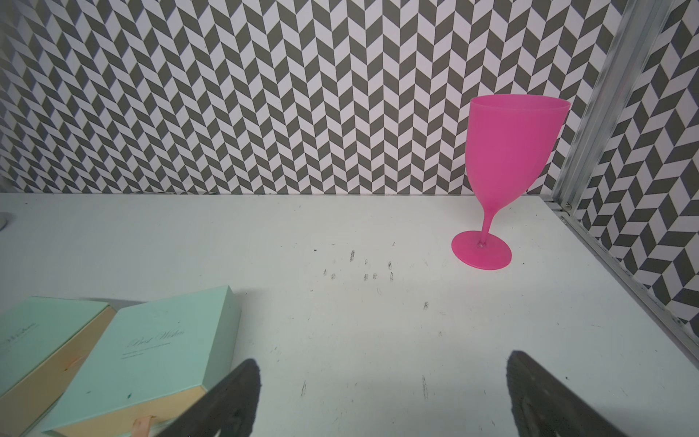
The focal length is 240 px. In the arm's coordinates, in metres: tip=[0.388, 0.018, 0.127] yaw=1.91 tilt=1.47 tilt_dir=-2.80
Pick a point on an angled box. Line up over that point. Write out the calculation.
Angled box: pixel (162, 348)
Where the gripper would land: below the image
Offset right in the image ≈ -0.182 m
Offset up in the image ≈ 0.075 m
Image right, in the arm's axes = (cos(yaw), sin(yaw)) = (cos(1.91), sin(1.91)) = (-0.333, 0.943)
Image up, in the arm's axes = (-sin(yaw), cos(yaw)) = (-0.943, -0.333)
Move = offset right × image right + offset up × image up = -0.182 × (-0.333, 0.943) + 0.075 × (-0.943, -0.333) = (-0.010, -0.197) m
Goal = tip + move = (0.388, 0.018) + (-0.010, -0.197) = (0.378, -0.179) m
Distance to move = √((-0.010)² + (-0.197)²) = 0.197 m
Lined up before the move (within 0.02 m)? 0.197 ≥ 0.02, so no
